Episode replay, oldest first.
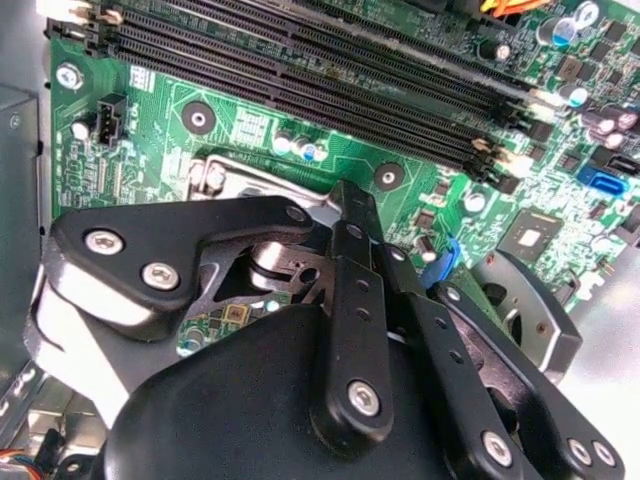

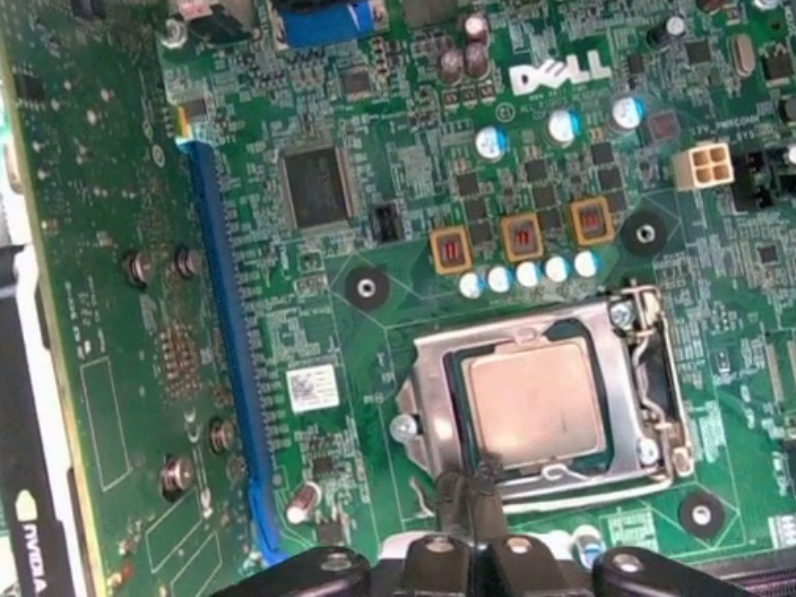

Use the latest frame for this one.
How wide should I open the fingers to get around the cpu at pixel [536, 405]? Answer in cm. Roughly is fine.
It measures about 3 centimeters.
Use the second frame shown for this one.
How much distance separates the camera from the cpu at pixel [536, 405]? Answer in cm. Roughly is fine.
It's 16 centimeters away.
